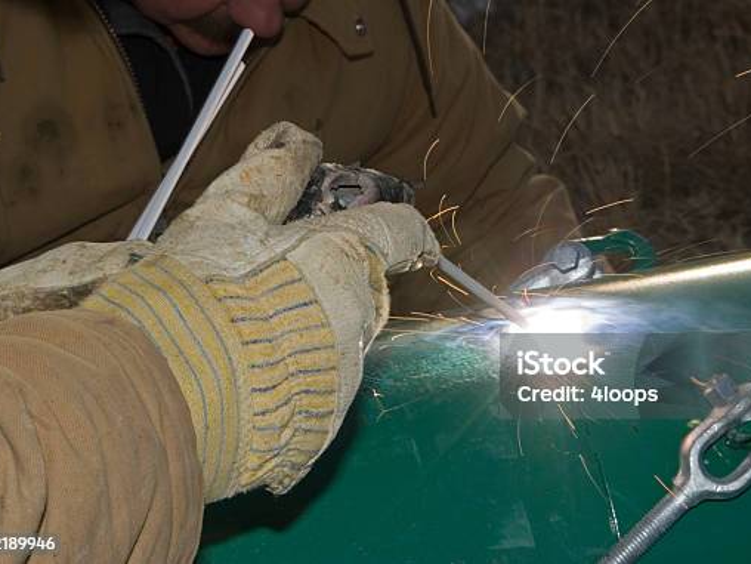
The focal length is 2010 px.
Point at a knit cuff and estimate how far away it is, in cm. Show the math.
Location: (240, 366)
Endpoints: (160, 256), (311, 464)
Span in pixels = √((311 - 160)² + (464 - 256)²) = 257 px
Physical span ≈ 13.8 cm
Distance from the camera = focal length × physical span / span in pixels = 2010 × 13.8 / 257 = 107.9 cm
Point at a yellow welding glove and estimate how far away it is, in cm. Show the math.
Location: (268, 311)
Endpoints: (221, 498), (309, 136)
Span in pixels = √((309 - 221)² + (498 - 136)²) = 373 px
Physical span ≈ 20.3 cm
Distance from the camera = focal length × physical span / span in pixels = 2010 × 20.3 / 373 = 109.4 cm
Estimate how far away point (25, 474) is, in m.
0.97
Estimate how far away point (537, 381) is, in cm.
126.4
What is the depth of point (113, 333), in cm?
104.9
